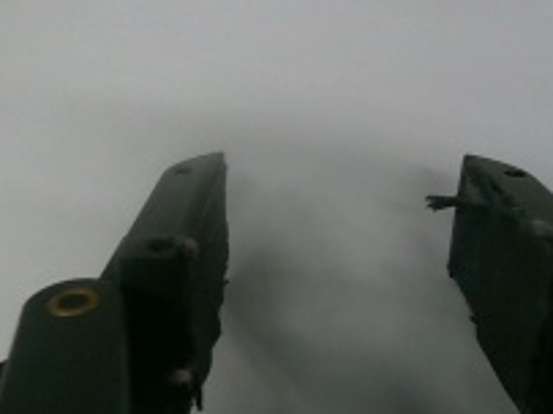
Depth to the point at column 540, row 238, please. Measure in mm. 74 mm.
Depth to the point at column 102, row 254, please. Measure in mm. 126 mm.
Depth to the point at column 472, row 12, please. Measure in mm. 154 mm.
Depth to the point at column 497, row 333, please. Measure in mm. 86 mm.
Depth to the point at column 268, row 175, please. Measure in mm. 135 mm.
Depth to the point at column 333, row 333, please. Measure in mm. 121 mm.
